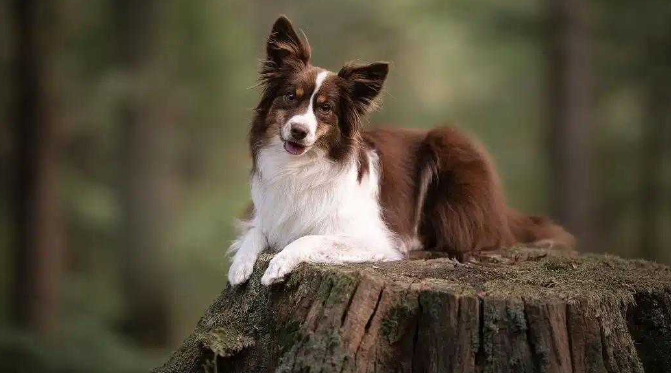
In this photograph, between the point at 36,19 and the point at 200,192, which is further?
the point at 200,192

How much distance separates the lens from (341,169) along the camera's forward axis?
185 inches

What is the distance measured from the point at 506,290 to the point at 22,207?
25.7 feet

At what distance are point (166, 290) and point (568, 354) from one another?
9.27 meters

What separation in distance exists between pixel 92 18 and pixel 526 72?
8.15 metres

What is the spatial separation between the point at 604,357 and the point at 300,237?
194 centimetres

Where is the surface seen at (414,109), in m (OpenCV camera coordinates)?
(1.68, -1.63, 15.31)

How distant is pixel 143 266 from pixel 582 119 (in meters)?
7.12

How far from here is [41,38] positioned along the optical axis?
947 cm

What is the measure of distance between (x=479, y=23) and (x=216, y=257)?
290 inches

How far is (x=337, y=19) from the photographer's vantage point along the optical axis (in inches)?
556

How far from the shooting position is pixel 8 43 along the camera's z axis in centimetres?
1102

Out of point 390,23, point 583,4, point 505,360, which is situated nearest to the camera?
point 505,360

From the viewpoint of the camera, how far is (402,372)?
12.0ft

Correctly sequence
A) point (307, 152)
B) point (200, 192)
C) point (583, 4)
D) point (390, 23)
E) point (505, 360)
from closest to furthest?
point (505, 360) → point (307, 152) → point (583, 4) → point (390, 23) → point (200, 192)

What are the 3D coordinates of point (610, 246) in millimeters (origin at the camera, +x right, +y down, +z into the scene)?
(5061, 1100, 13234)

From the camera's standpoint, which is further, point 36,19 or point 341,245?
point 36,19

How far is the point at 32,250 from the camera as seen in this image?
31.8 feet

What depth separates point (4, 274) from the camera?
12278 mm

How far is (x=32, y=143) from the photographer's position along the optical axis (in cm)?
952

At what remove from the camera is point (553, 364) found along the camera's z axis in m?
3.46

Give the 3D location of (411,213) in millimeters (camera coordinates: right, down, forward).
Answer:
(550, 199, 5223)

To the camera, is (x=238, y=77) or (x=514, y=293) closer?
(x=514, y=293)
